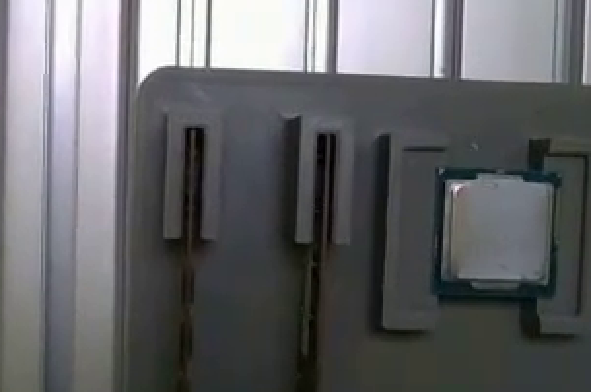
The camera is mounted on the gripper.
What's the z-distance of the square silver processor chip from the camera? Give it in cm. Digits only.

22.0

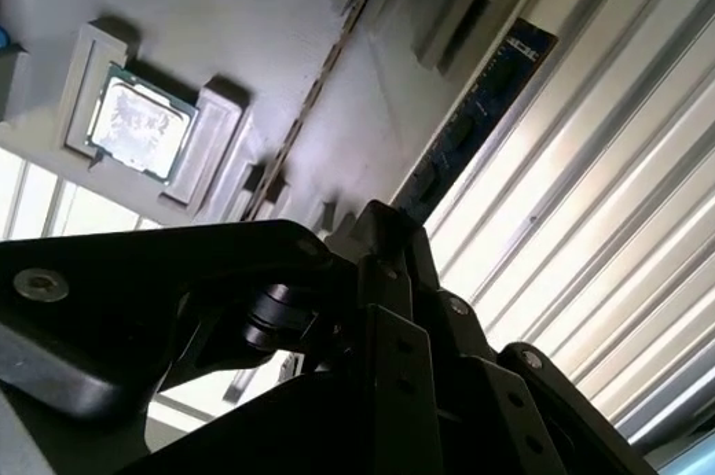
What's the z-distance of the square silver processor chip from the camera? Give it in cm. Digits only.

21.5

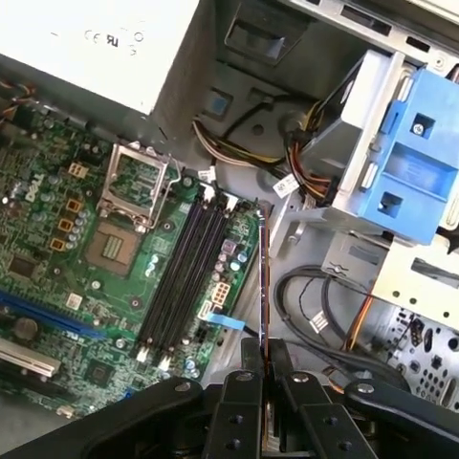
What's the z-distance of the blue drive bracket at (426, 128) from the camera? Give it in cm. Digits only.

19.7

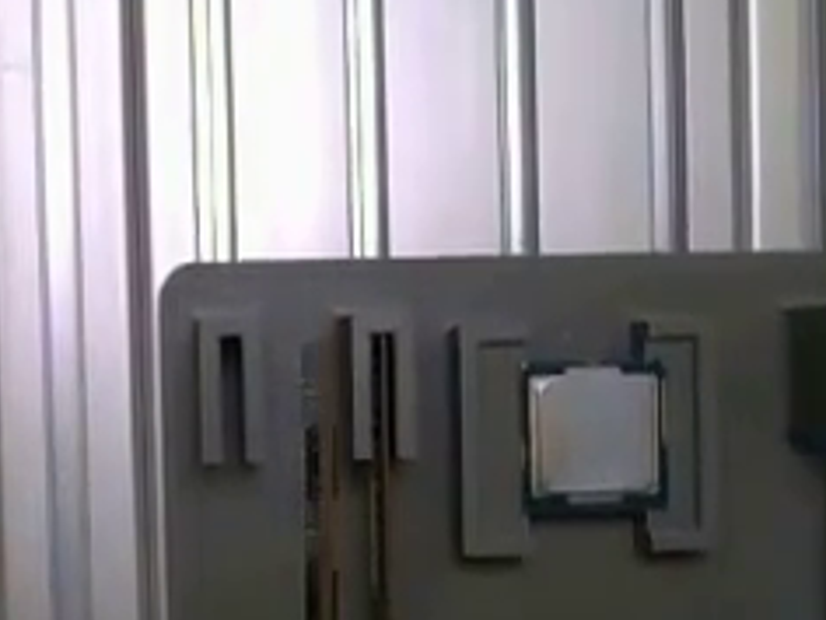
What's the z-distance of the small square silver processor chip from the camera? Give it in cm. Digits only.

33.7

